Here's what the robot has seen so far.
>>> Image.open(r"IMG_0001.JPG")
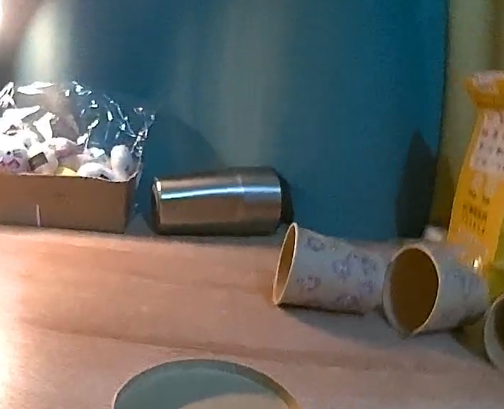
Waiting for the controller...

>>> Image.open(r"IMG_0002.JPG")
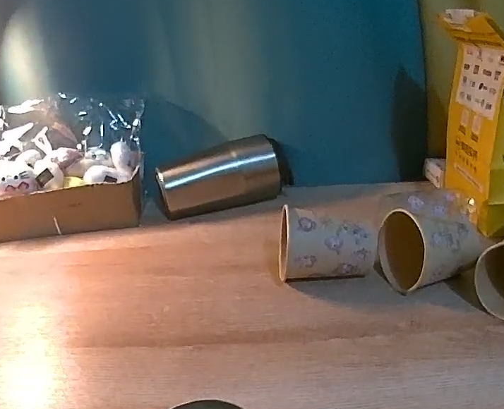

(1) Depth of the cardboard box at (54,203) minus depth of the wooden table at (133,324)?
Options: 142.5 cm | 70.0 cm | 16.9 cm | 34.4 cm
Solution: 16.9 cm
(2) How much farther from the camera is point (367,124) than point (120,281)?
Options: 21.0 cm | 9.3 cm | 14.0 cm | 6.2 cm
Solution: 21.0 cm
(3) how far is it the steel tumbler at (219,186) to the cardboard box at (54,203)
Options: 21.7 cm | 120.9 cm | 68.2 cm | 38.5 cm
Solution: 21.7 cm
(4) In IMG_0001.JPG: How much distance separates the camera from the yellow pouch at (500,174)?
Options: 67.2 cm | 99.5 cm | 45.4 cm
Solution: 45.4 cm
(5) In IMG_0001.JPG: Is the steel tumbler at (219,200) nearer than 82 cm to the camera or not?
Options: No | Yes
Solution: Yes
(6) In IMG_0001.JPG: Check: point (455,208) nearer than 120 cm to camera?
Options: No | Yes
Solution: Yes
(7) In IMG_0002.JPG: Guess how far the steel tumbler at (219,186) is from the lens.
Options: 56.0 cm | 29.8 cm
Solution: 56.0 cm
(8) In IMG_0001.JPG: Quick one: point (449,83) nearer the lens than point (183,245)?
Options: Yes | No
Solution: No
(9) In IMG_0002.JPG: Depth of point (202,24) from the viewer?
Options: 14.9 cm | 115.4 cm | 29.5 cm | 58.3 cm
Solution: 58.3 cm
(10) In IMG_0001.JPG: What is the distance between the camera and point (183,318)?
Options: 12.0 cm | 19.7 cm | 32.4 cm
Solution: 32.4 cm
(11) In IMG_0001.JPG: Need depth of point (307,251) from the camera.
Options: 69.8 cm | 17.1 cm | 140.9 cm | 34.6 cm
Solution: 34.6 cm
